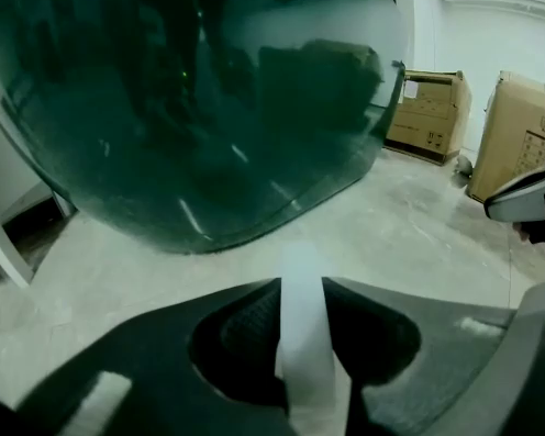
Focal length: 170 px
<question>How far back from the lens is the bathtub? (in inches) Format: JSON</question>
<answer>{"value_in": null}</answer>
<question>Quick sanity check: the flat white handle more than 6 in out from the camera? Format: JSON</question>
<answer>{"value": true}</answer>
